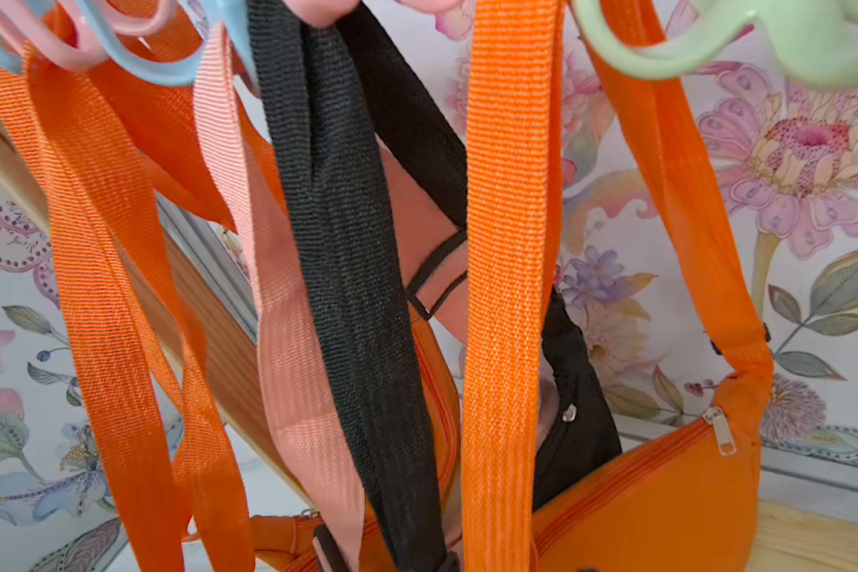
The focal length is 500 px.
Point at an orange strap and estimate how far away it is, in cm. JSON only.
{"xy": [512, 214], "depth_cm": 12.7}
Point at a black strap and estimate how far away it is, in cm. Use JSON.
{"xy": [319, 125], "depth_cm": 14.5}
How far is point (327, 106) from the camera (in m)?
0.143
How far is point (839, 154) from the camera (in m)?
0.338
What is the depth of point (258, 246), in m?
0.167
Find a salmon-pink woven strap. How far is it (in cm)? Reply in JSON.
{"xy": [305, 427], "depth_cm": 21.3}
